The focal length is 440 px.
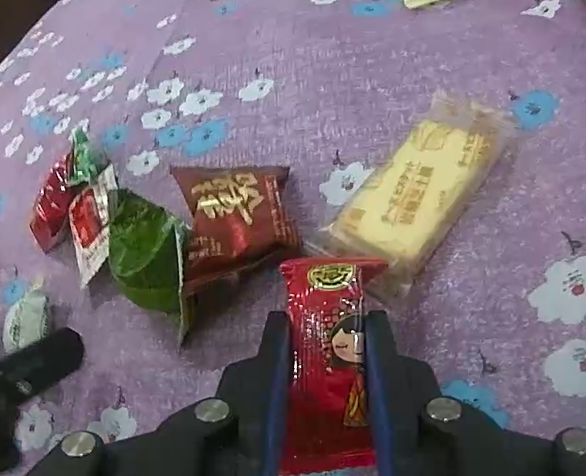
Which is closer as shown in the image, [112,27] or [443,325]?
[443,325]

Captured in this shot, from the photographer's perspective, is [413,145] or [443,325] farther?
[413,145]

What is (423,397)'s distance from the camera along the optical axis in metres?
0.082

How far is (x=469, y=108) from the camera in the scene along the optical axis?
6.87 inches

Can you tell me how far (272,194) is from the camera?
16.2 centimetres

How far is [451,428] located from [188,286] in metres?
0.100

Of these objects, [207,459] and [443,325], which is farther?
[443,325]

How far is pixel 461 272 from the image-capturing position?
141 millimetres

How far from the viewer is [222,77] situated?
0.258 meters

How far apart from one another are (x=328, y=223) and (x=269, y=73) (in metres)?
0.118

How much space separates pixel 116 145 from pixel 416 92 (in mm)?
179

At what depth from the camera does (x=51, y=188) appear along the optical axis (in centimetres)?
22.2

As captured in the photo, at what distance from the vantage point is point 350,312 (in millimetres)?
113

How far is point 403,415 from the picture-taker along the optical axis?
0.078 meters

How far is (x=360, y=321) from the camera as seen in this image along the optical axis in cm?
11.1

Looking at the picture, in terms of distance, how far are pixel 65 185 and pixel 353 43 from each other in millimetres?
182

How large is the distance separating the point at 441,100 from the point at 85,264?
0.183m

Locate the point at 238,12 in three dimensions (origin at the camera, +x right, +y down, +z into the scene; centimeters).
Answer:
(-4.5, -17.4, 31.1)

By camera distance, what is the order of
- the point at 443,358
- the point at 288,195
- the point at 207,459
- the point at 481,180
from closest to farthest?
the point at 207,459
the point at 443,358
the point at 481,180
the point at 288,195

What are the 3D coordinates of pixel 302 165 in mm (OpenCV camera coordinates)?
(4, -32, 195)

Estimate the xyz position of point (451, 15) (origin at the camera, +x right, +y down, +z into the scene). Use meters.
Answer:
(0.092, -0.131, 0.224)

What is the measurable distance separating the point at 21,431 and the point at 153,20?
0.357 m

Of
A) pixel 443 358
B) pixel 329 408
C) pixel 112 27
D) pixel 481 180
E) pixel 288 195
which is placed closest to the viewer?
pixel 329 408
